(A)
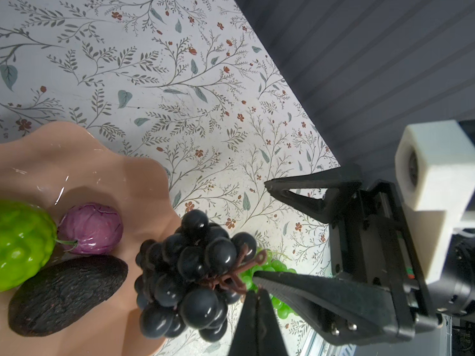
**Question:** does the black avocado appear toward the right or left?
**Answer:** left

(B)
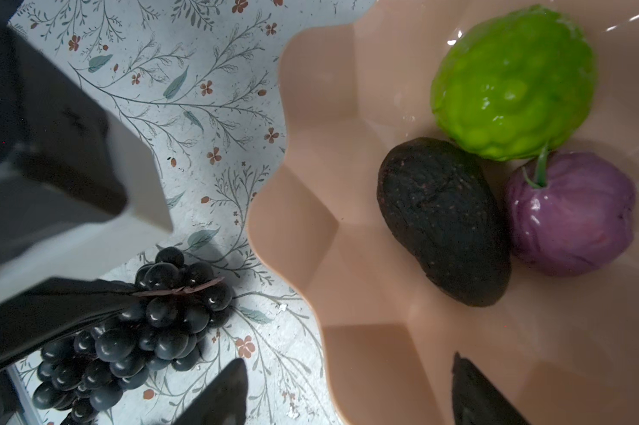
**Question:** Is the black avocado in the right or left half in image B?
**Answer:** right

